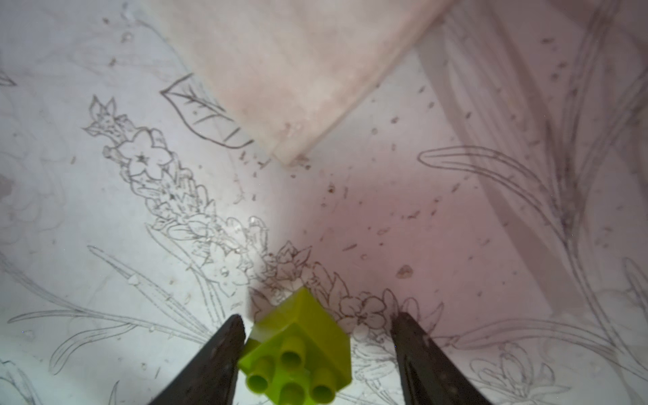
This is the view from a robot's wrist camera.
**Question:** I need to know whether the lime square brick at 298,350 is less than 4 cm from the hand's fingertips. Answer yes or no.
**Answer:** Yes

